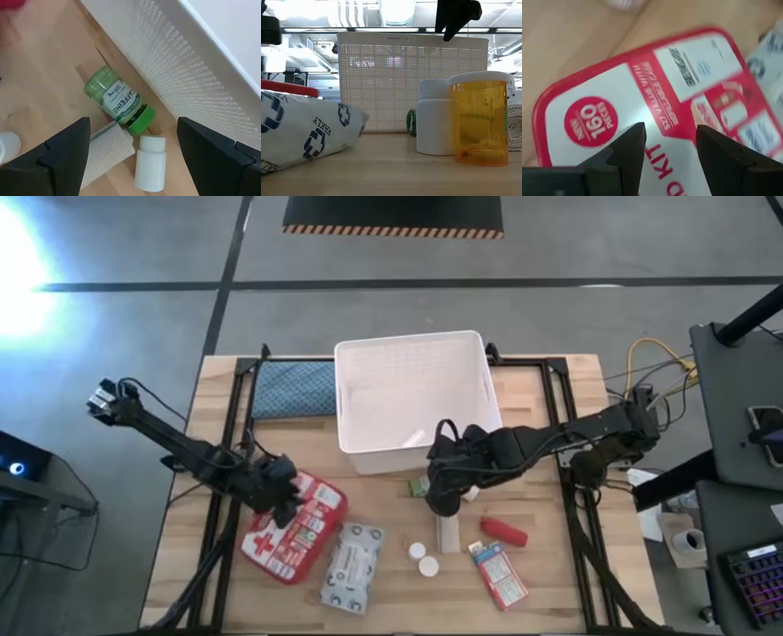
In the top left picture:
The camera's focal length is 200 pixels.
- the wall at <170, 64> distance from the bandage roll at <108, 152>: 15.2 centimeters
- sensor-to-wall at <170, 64> distance: 16.5 centimeters
- the small white bottle at <148, 162> depth value: 27.2 centimeters
